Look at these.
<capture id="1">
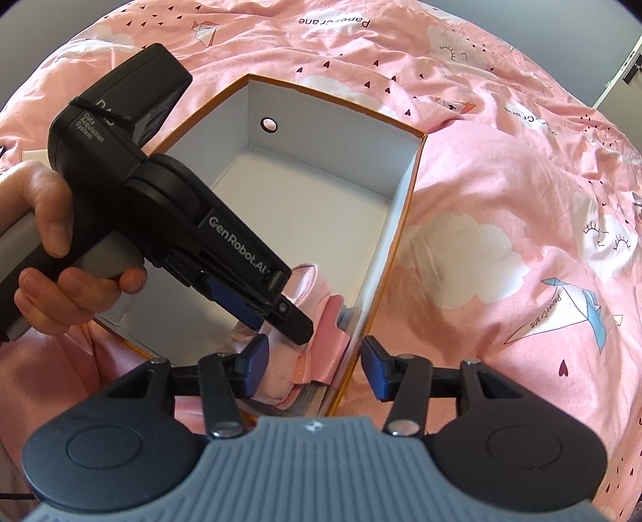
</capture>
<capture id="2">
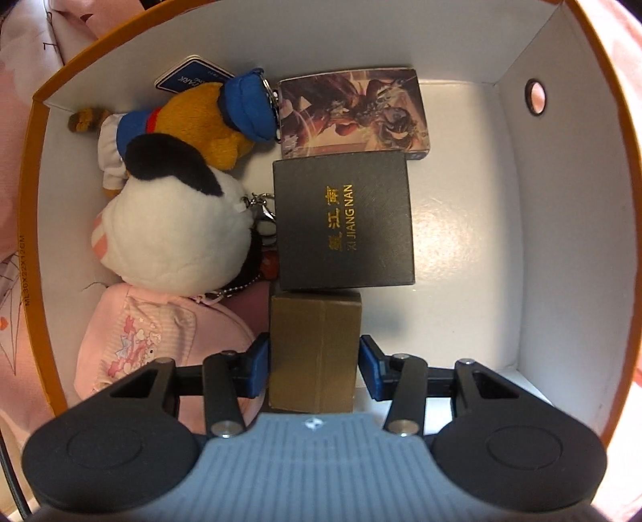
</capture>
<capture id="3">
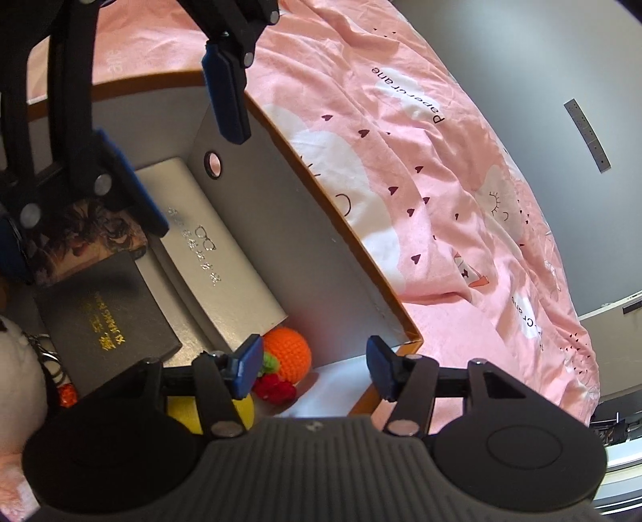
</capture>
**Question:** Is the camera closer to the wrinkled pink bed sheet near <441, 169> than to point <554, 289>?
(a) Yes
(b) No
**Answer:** (a)

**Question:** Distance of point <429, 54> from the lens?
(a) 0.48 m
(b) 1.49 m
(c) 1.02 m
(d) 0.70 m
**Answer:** (d)

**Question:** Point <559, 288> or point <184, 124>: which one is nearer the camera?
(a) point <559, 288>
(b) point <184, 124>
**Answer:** (b)

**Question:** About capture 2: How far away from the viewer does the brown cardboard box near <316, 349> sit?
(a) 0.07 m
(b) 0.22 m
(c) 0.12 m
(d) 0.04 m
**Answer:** (c)

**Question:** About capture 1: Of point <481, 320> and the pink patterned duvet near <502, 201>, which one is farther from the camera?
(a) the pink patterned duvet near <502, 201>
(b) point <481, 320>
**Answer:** (a)

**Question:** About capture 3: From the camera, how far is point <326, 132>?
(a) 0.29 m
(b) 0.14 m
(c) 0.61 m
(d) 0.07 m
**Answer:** (a)

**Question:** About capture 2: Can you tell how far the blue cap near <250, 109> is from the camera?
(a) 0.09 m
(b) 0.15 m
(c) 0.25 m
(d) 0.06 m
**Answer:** (b)

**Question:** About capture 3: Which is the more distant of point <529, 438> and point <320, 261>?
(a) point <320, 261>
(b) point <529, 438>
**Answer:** (a)

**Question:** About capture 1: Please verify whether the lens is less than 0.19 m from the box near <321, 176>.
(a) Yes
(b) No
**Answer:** (b)

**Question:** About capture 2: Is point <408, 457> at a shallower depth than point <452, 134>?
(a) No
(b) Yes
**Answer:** (b)

